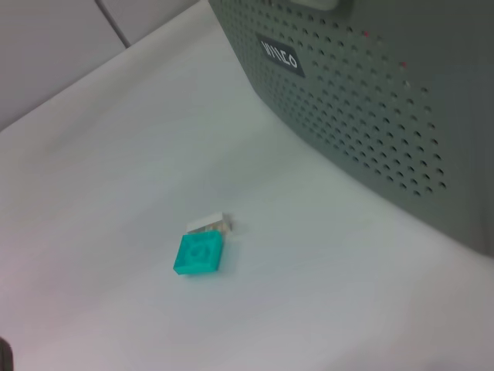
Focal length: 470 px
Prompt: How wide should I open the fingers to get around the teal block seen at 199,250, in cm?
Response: 3

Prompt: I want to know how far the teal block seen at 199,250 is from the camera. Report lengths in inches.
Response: 14

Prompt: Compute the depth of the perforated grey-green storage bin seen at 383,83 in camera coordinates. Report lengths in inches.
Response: 9

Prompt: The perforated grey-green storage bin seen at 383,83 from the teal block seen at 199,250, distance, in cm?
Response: 19

